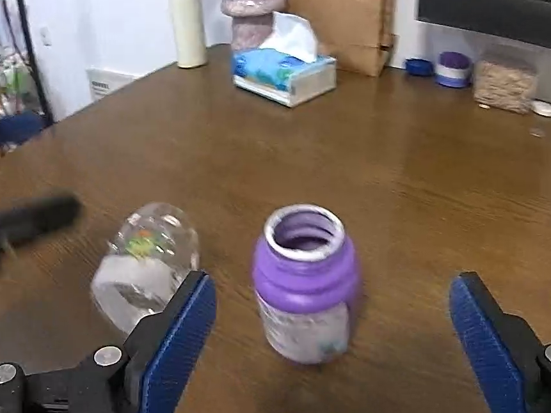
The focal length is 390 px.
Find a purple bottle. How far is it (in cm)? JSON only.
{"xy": [305, 257], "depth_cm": 19.4}
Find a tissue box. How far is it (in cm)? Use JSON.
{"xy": [266, 72], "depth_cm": 56.1}
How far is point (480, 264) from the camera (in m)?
0.32
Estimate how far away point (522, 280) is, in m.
0.30
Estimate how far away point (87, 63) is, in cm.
124.7
